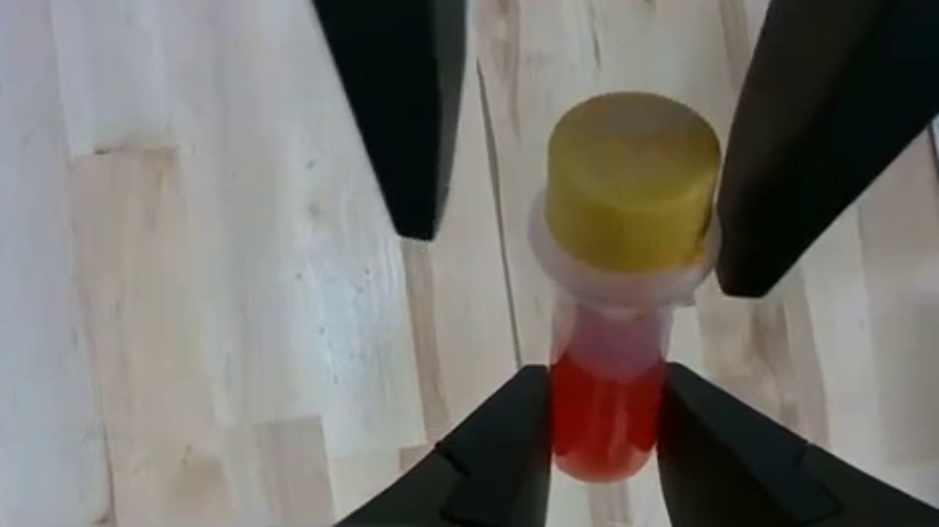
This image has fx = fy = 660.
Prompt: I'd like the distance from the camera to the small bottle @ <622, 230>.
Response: 58 mm

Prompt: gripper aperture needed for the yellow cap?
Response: 15 mm

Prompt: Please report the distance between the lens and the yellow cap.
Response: 59 mm

